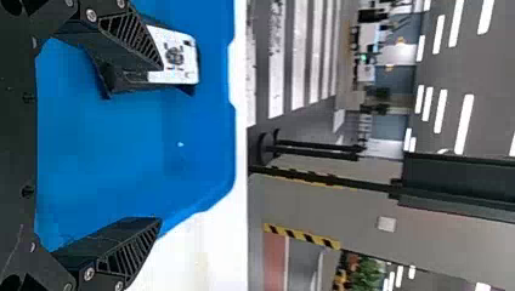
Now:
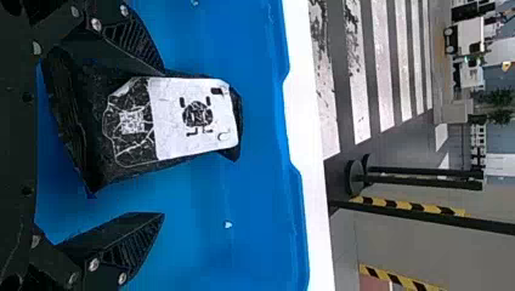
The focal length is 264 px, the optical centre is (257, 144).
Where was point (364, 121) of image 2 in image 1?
[279, 99]
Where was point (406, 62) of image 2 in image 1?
[318, 51]
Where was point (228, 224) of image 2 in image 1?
[180, 144]
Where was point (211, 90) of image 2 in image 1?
[184, 42]
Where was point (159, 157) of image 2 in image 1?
[150, 79]
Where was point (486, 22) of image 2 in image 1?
[381, 28]
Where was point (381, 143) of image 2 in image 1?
[291, 120]
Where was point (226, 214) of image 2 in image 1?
[181, 137]
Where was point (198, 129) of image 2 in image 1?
[174, 66]
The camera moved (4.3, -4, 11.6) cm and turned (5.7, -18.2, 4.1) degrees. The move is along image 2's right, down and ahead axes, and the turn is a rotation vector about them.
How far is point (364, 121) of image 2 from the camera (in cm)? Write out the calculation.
In image 1: (279, 99)
Lens distortion: small
Corrected for the turn = (279, 99) rotated by (-5.7, 18.2, -4.1) degrees = (365, 119)
Parallax in y = 119 - 121 = -2 px, too small to triangulate
Depth by eye ≈ 261.1 cm
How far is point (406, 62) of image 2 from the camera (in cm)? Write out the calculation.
In image 1: (318, 51)
Lens distortion: small
Corrected for the turn = (318, 51) rotated by (-5.7, 18.2, -4.1) degrees = (406, 62)
Parallax in x = 406 - 406 = 0 px, too small to triangulate
Depth by eye ≈ 378.7 cm
